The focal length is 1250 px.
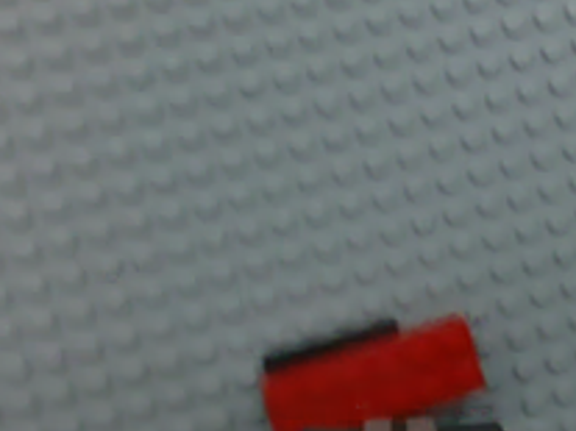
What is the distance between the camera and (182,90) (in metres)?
0.286

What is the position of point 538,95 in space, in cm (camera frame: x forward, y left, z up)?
(29.6, -6.0, 2.8)

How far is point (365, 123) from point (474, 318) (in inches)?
2.09

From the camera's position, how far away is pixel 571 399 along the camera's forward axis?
11.99 inches

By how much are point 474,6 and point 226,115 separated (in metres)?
0.064

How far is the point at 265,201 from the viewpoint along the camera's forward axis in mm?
292

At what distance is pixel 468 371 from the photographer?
0.939 ft

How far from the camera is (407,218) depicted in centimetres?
29.6

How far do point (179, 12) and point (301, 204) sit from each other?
2.05 inches

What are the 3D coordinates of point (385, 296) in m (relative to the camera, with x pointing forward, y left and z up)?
(0.297, -0.023, -0.019)

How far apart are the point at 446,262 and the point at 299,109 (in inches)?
1.99

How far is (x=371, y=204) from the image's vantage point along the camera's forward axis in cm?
29.5

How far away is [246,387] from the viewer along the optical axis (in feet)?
0.966

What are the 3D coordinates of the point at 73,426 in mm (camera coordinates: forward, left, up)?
(292, 47, -46)

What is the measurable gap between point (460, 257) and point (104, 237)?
82 millimetres

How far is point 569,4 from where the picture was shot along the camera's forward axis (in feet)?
0.965

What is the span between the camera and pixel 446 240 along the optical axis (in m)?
0.297

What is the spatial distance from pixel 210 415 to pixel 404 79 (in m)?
0.089
